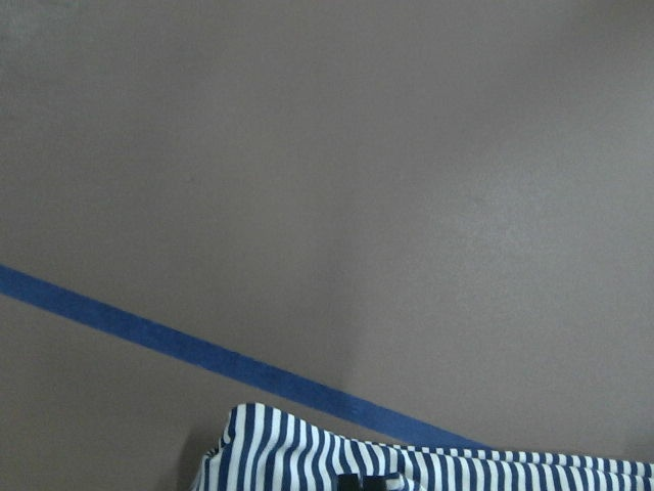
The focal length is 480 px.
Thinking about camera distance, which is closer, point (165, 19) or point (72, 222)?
point (72, 222)

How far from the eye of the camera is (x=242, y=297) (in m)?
0.20

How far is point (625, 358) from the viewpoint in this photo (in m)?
0.23

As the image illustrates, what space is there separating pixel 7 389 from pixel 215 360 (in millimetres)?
75

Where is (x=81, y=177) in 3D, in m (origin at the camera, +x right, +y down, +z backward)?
(-0.104, -0.030, -0.200)

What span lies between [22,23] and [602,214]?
0.29m

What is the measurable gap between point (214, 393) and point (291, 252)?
66 mm

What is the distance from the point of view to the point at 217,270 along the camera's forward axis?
0.660 ft

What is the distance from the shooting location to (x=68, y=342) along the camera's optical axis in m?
0.18

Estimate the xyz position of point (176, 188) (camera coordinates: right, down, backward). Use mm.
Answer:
(-66, -26, -207)

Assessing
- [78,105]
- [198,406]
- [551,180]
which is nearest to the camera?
[198,406]

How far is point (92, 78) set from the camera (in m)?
0.21

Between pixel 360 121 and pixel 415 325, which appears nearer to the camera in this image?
pixel 415 325

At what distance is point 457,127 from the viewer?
243mm

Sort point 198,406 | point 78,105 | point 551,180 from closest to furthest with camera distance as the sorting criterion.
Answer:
point 198,406
point 78,105
point 551,180

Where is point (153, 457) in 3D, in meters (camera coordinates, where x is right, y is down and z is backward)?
(-0.065, 0.079, -0.178)

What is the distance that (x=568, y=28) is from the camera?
10.83 inches

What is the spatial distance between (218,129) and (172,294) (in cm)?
7.8

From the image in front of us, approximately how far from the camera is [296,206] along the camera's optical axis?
21.5cm

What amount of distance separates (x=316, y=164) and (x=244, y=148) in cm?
3.4

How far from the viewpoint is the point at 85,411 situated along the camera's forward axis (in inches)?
7.01

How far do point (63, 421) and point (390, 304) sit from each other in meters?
0.14

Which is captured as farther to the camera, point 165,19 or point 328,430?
point 165,19
